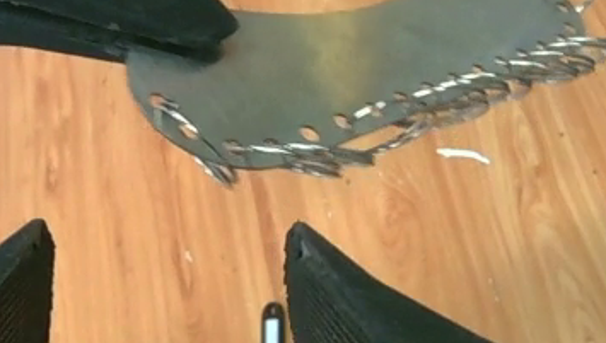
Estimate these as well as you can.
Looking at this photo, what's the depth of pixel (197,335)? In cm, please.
about 56.3cm
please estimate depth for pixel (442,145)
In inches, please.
about 17.9in
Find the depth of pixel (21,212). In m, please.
about 0.792m
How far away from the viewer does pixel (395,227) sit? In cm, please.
about 46.6cm
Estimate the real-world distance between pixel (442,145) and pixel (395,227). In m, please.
about 0.057m
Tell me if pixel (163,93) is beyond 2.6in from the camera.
yes
